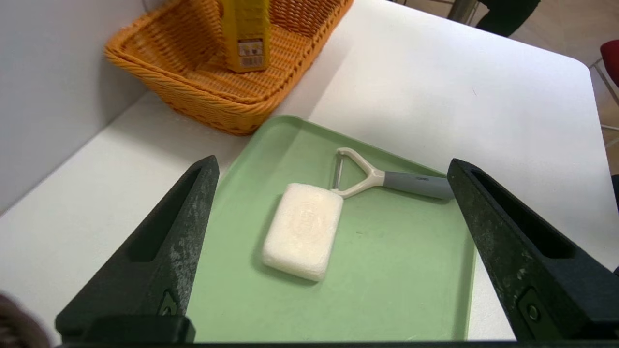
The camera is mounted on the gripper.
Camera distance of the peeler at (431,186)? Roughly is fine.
approx. 13 inches
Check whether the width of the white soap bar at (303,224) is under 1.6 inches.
no
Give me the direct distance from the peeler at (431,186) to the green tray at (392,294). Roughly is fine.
approx. 5 inches
